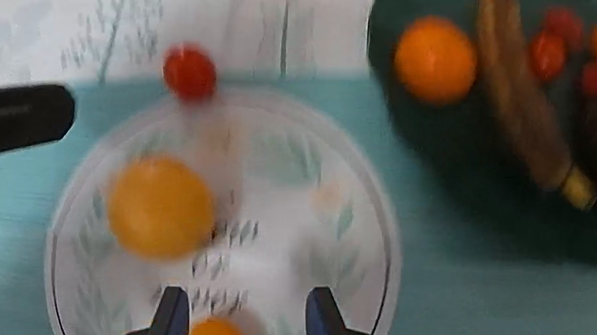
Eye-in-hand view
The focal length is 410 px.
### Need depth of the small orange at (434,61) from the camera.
7 in

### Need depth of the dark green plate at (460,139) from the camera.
8 in

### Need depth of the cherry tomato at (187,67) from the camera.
9 in

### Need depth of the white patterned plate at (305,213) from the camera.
8 in

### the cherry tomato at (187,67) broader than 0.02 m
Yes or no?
yes

